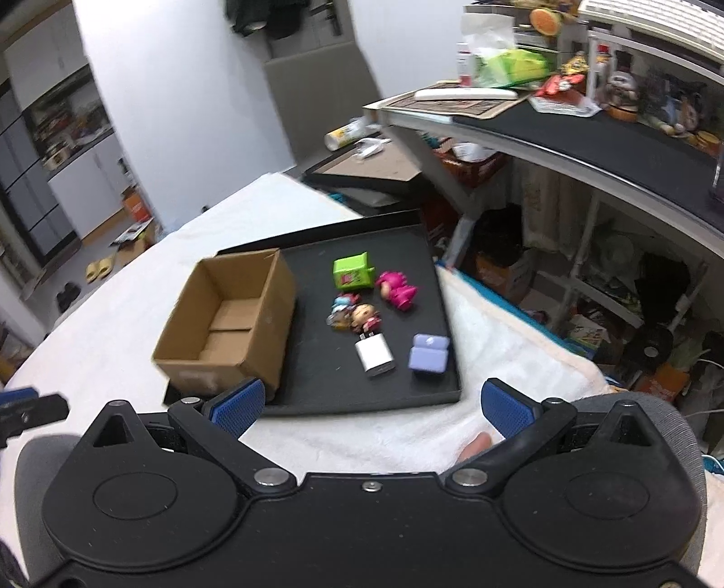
(1) From where this photo was taken, how far away is the spot at (189, 122)? (Unit: m)
Solution: 1.413 m
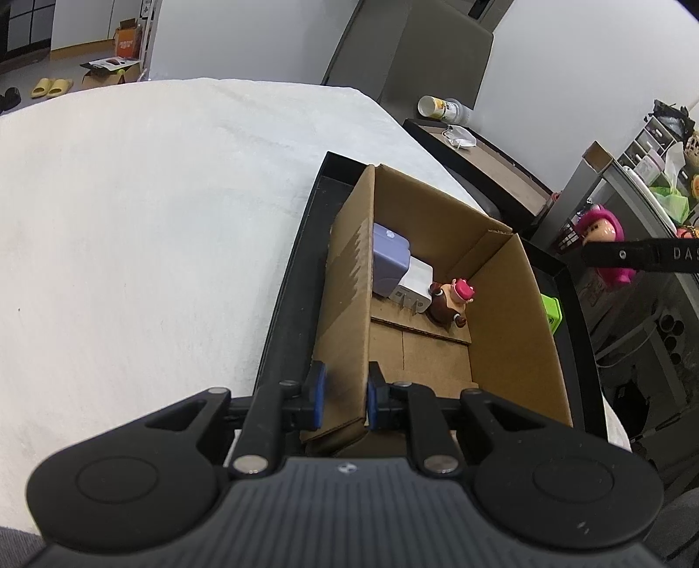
(2) From where this photo was taken, how far away is the spot at (568, 81)? (Unit: m)
Solution: 0.646 m
